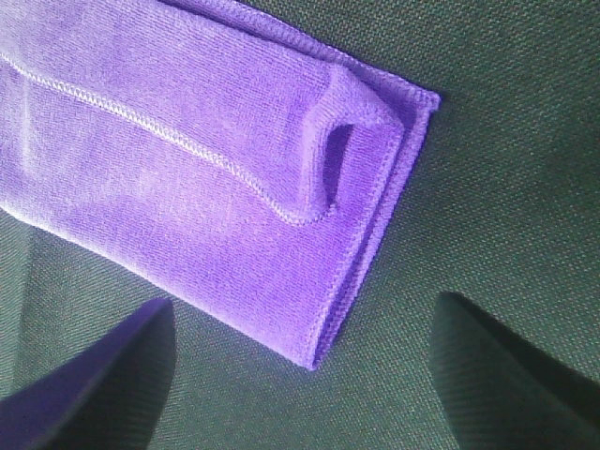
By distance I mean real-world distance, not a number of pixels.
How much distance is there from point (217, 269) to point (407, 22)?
0.417 feet

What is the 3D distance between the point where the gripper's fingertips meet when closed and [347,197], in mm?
76

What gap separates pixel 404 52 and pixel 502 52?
3.2cm

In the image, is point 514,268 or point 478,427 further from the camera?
point 514,268

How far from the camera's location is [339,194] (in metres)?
0.185

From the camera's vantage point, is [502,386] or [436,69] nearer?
[502,386]

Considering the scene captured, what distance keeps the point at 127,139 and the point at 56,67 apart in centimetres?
4.1

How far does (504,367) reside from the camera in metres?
0.084

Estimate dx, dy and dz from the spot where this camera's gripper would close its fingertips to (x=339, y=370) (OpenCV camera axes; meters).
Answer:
(0.018, 0.042, 0.091)

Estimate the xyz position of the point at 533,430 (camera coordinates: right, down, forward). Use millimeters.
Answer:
(37, 35, 74)

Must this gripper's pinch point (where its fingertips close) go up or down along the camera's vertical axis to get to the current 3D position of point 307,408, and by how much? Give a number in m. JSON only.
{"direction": "down", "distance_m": 0.063}

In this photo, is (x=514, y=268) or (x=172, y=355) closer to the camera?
(x=172, y=355)

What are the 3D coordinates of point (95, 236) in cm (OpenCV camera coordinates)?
(-9.7, 1.3, 22.3)

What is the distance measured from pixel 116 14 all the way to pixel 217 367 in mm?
164

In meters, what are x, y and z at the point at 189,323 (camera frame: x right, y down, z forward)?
(-0.054, 0.056, 0.229)

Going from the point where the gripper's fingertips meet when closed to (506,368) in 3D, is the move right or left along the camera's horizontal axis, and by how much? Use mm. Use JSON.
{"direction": "right", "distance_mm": 36}

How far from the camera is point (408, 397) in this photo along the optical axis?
20.5 cm

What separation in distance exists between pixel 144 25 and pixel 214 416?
187 millimetres

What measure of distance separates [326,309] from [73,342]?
0.148m

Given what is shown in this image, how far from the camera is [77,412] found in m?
0.071

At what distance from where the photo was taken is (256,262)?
0.670 feet

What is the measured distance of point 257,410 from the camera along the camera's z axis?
231 mm

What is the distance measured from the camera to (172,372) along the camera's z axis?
0.119 metres

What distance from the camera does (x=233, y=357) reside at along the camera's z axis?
8.94 inches

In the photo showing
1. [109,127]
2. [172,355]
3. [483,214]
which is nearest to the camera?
[172,355]

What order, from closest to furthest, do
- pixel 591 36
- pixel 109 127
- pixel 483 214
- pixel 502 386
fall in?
pixel 502 386
pixel 591 36
pixel 483 214
pixel 109 127

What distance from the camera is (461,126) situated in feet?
0.555
